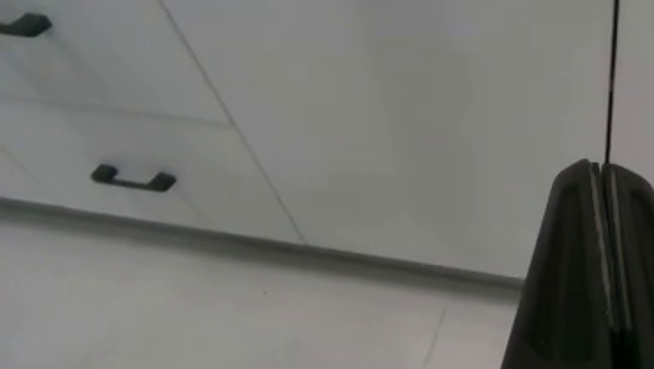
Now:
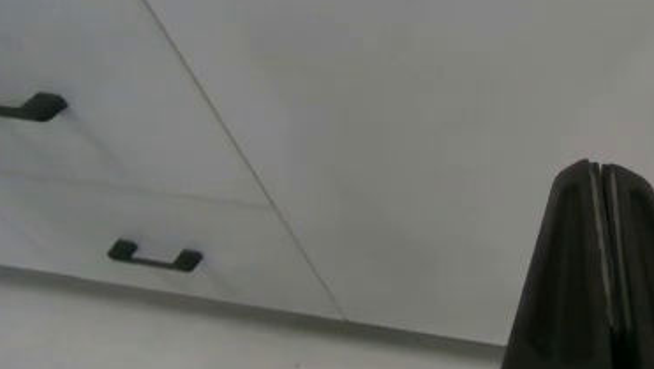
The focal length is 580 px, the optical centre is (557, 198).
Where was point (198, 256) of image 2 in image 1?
[171, 180]
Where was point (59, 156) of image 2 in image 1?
[46, 76]
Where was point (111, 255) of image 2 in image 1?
[94, 177]
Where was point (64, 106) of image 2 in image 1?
[49, 26]
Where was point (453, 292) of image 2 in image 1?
[393, 211]
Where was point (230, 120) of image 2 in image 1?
[189, 37]
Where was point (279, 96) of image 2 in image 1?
[229, 12]
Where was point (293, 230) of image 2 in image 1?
[250, 148]
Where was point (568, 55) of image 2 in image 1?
out of view
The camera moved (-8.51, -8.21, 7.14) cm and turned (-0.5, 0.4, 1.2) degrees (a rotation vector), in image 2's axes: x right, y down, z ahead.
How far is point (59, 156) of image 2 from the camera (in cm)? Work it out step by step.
Same point in image 1: (46, 76)
Lens distortion: small
Corrected for the turn = (46, 76) rotated by (0.5, -0.4, -1.2) degrees = (35, 81)
Shift in y = 81 - 156 = -75 px
Pixels from centre = 81 - 198 = -117 px
Depth = (focal length * move down - pixels from centre * move ahead) / shift = (580 * (-8.21) - (-117) * 7.14) / (-75) = (-4761.8 - (-835.38)) / (-75) = -3926.42 / (-75) = 52.4 cm
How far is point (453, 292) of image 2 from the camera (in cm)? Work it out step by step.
Same point in image 1: (393, 211)
Lens distortion: small
Corrected for the turn = (393, 211) rotated by (0.5, -0.4, -1.2) degrees = (389, 209)
Shift in y = 209 - 292 = -83 px
Pixels from centre = 209 - 198 = 11 px
Depth = (focal length * move down - pixels from centre * move ahead) / shift = (580 * (-8.21) - 11 * 7.14) / (-83) = (-4761.8 - 78.54) / (-83) = -4840.34 / (-83) = 58.3 cm
